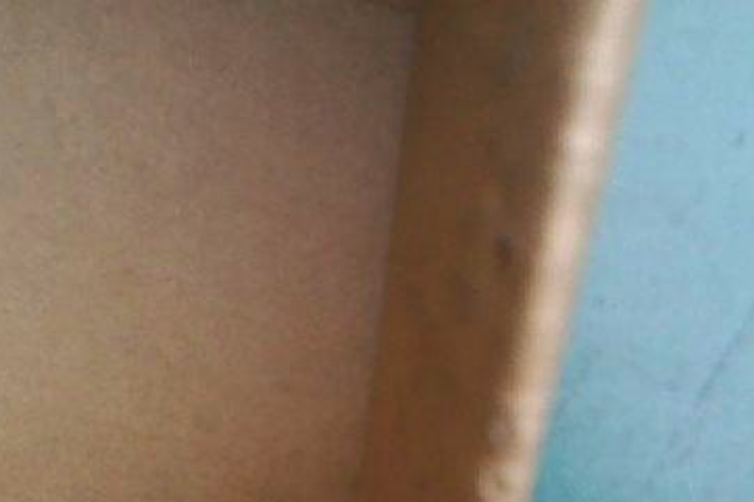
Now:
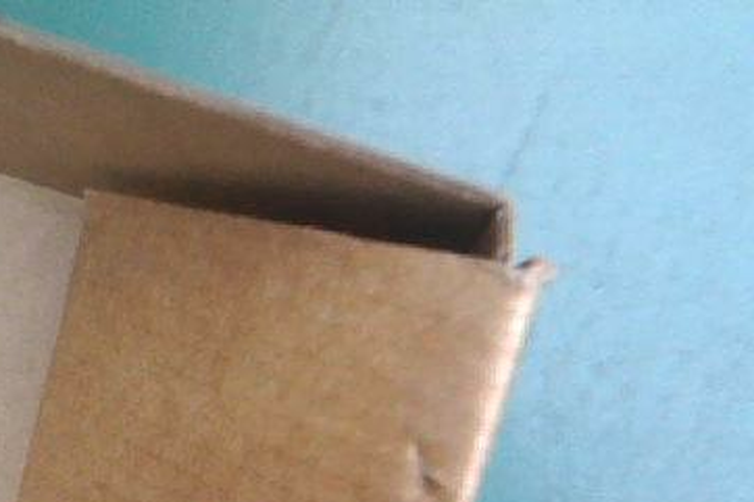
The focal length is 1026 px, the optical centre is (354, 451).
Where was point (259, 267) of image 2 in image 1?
moved
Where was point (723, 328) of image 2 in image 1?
out of view
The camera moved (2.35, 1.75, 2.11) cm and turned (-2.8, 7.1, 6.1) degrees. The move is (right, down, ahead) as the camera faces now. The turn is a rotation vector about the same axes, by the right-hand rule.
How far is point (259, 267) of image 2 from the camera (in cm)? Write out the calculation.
Match in image 1: it moved, so can't triangulate
Estimated depth ≈ 15.0 cm
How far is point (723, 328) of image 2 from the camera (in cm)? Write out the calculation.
Match in image 1: out of view, so can't triangulate
Estimated depth ≈ 21.9 cm
